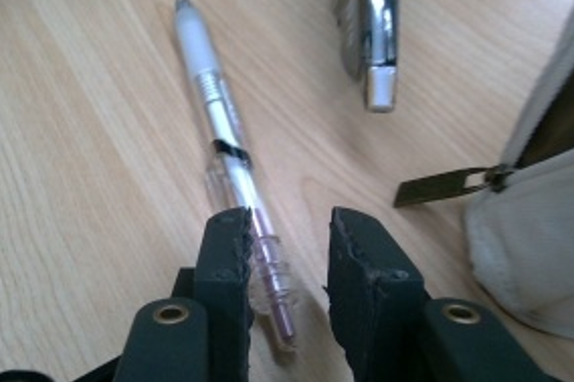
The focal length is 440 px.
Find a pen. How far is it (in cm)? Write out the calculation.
Location: (231, 188)
Edge pixels: (208, 181), (251, 167)
Apparent span = sqrt((251 - 208)^2 + (181 - 167)^2) = 45 px
True span ≈ 1.4 cm
Distance = focal length * true span / apparent span = 440 * 1.4 / 45 = 13.7 cm
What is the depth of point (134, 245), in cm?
12.8
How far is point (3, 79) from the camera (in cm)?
16.2
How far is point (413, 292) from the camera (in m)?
0.072
